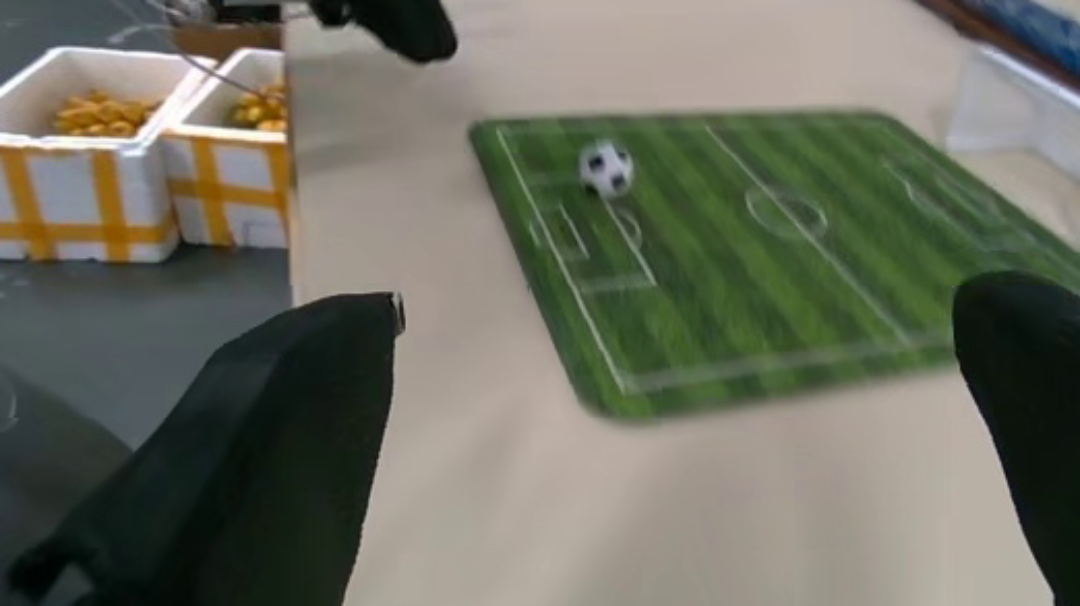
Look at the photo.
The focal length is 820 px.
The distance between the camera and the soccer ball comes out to 13.2 inches.
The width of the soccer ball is 0.9 inches.
